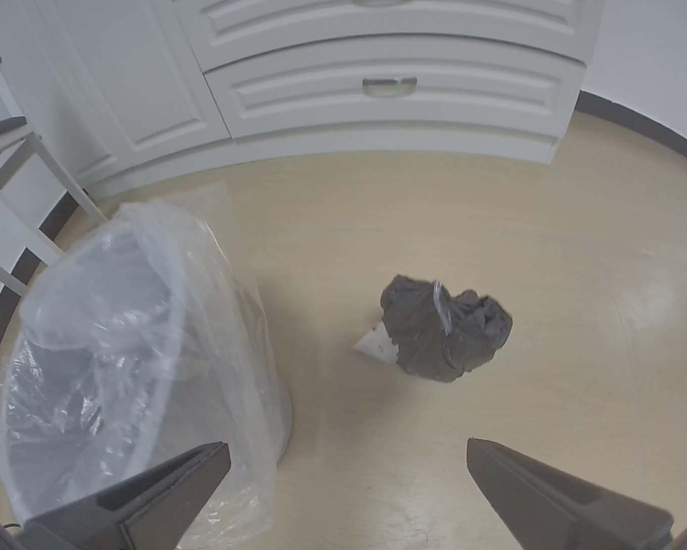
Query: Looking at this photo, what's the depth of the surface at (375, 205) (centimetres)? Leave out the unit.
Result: 50.3
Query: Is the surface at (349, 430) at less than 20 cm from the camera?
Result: No
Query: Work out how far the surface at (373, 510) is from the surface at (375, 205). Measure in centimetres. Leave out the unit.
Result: 48.6
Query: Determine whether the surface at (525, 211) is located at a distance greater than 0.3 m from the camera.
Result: Yes
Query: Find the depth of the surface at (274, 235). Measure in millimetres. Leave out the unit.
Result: 496
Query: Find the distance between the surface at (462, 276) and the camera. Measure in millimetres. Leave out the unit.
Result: 381
